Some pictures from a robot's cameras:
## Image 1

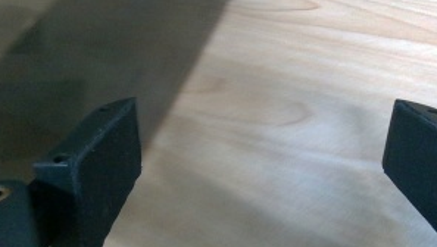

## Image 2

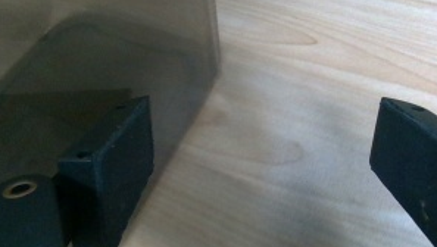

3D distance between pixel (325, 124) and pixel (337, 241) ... 0.050 m
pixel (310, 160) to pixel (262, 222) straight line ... 0.033 m
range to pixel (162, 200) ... 0.142 m
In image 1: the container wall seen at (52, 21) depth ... 0.202 m
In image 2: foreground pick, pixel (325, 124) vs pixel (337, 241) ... Pixel (337, 241)
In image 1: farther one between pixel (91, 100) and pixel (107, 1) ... Pixel (107, 1)
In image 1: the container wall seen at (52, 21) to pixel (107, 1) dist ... 0.038 m
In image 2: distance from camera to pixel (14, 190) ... 0.067 m
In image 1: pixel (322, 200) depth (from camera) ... 0.114 m
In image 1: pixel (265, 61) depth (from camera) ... 0.150 m
